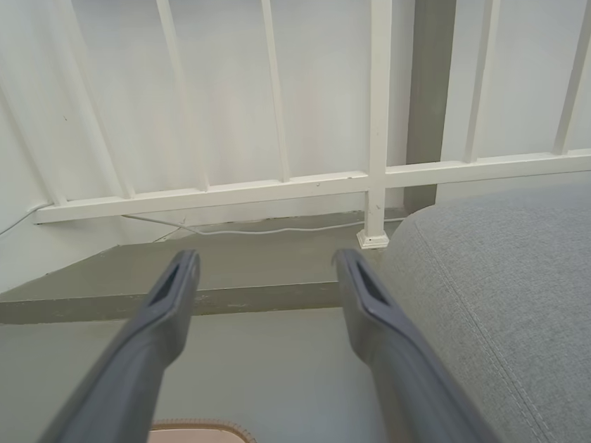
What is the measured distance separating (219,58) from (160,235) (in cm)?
53.0

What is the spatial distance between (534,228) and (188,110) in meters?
0.630

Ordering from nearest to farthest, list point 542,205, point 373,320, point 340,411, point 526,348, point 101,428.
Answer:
point 101,428 < point 373,320 < point 526,348 < point 542,205 < point 340,411

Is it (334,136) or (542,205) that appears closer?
(542,205)

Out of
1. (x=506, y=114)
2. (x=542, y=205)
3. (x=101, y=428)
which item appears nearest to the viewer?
(x=101, y=428)

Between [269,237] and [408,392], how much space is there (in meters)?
0.887

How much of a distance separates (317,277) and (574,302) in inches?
20.45

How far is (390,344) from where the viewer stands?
0.246ft

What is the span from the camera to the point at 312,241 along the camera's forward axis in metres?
0.907

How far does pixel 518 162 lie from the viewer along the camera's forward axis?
773 mm

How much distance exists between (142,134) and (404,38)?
2.447 ft

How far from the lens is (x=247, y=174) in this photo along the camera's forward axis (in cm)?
103.0

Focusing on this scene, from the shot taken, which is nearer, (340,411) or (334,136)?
(340,411)

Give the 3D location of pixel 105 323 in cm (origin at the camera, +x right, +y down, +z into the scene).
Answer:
(-46.4, 25.1, 78.6)

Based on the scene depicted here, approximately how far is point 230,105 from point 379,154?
0.433 meters

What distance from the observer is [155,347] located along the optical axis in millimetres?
74

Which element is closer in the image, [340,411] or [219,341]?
[340,411]

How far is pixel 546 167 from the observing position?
2.544ft

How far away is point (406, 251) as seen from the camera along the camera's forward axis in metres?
0.450

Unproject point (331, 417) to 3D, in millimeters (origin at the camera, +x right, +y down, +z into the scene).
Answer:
(57, 315, 551)

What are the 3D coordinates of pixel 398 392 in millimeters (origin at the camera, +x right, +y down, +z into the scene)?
(20, 33, 68)

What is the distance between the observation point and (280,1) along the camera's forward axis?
83.0 cm

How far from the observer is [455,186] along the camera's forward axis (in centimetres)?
100.6
